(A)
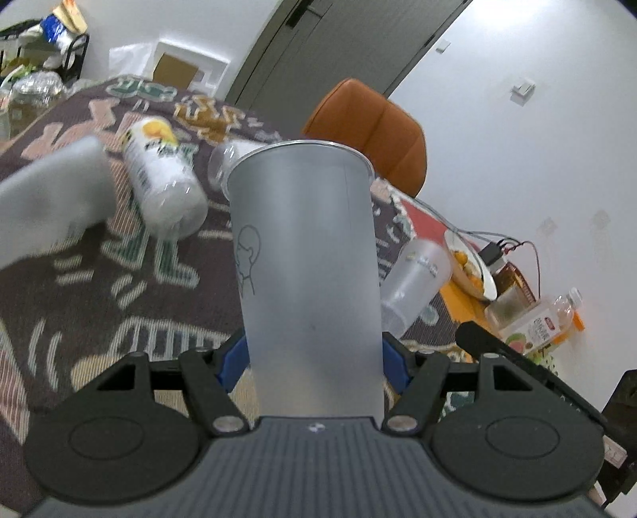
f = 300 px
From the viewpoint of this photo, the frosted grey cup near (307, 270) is 11.2 centimetres away.
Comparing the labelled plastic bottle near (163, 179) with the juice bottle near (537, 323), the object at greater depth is the juice bottle.
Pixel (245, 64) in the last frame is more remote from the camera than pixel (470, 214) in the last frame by 31.4 centimetres.
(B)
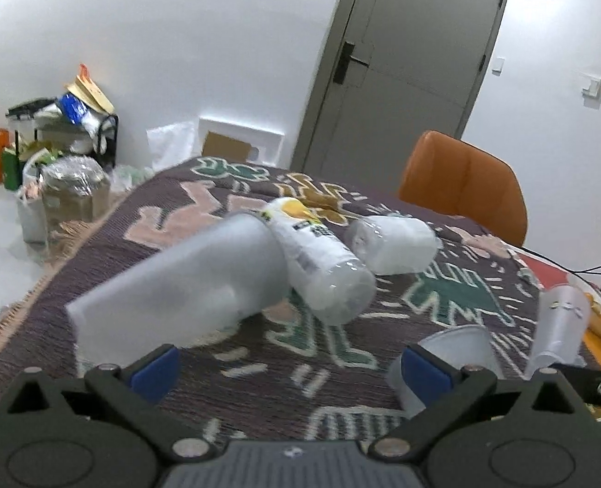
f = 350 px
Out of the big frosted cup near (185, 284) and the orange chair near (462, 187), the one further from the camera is the orange chair.
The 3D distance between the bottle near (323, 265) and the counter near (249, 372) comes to 10.4 centimetres.
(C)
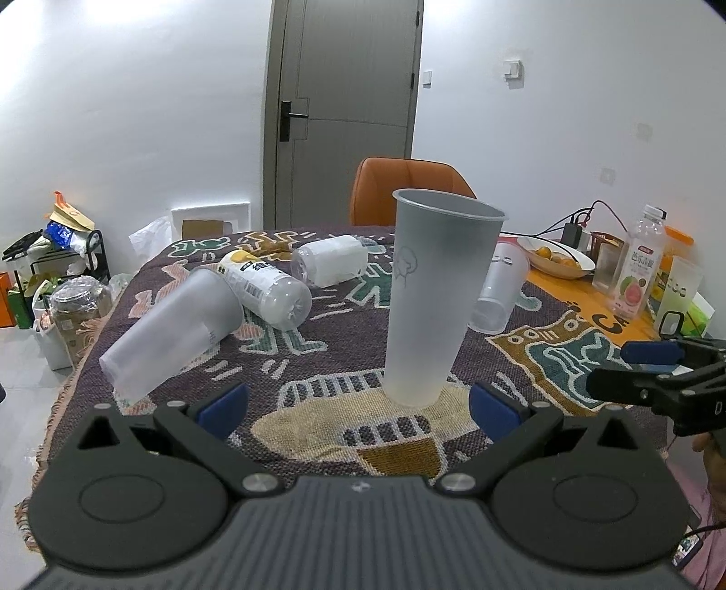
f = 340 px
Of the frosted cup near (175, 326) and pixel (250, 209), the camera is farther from pixel (250, 209).
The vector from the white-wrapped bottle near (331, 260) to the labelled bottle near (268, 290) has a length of 12.6 centimetres.
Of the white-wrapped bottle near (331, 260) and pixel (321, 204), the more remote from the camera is pixel (321, 204).
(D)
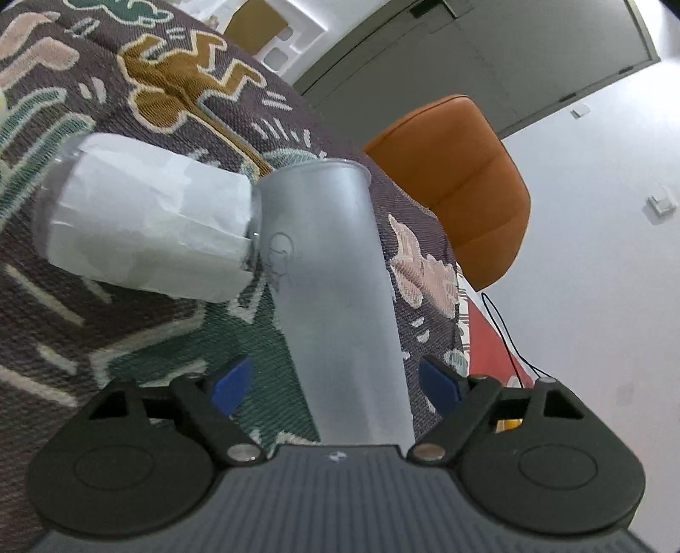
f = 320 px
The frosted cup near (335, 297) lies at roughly 16.5 centimetres from the camera.
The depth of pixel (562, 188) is 92.8 centimetres.
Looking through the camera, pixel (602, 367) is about 56.8 centimetres away.
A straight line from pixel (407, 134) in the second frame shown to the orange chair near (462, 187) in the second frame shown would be 93.5 centimetres long.
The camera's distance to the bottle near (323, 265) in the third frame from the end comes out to 27.8 centimetres.
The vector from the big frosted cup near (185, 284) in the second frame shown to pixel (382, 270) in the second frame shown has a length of 23.6 centimetres.
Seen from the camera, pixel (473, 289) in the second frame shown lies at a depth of 42.8 centimetres.
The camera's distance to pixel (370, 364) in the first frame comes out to 11.7 centimetres.
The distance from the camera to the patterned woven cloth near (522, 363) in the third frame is 35.2 centimetres.
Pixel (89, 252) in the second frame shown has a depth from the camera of 28.1 centimetres.
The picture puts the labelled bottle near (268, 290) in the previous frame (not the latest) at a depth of 36.0 centimetres.
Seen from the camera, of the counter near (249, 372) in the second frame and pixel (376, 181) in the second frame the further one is pixel (376, 181) in the second frame.
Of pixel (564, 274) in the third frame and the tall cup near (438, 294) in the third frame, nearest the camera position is the tall cup near (438, 294) in the third frame.
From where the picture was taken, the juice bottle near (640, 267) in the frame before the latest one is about 45.1 centimetres away.
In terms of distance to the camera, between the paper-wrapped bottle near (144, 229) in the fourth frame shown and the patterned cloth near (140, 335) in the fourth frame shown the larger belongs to the patterned cloth.
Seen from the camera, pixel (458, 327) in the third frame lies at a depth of 25.2 centimetres.
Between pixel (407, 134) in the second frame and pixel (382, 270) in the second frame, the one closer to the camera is pixel (382, 270) in the second frame.
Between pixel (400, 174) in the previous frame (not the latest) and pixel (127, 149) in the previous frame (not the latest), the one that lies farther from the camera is pixel (127, 149) in the previous frame (not the latest).
